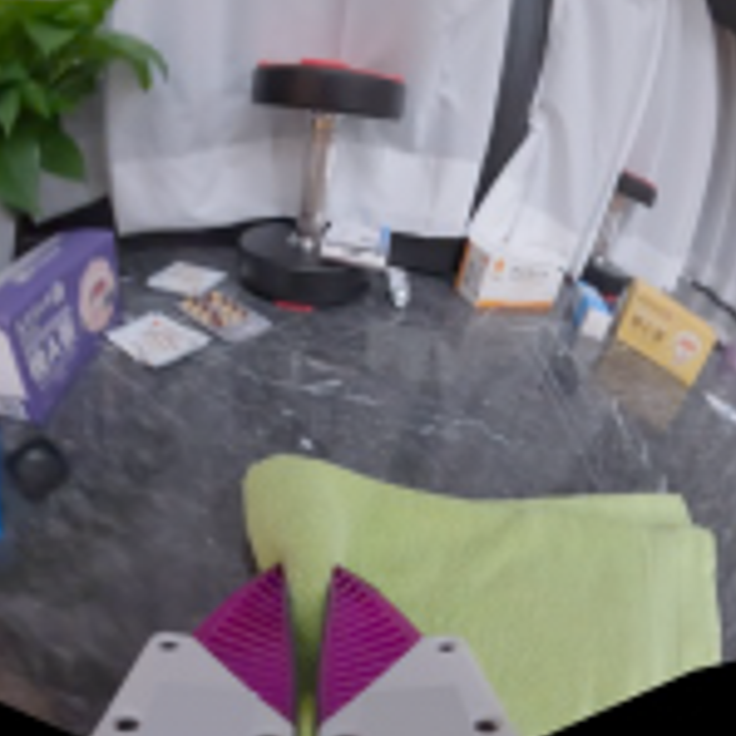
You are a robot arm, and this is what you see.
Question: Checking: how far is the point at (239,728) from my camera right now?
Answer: 5.9 centimetres.

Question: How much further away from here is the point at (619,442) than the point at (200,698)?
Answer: 33.0 centimetres.

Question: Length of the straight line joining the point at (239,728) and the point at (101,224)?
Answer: 66.3 centimetres.

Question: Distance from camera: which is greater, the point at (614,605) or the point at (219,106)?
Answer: The point at (219,106).

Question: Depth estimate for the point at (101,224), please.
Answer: 52.9 centimetres.

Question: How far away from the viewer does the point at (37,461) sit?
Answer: 22.7 centimetres.

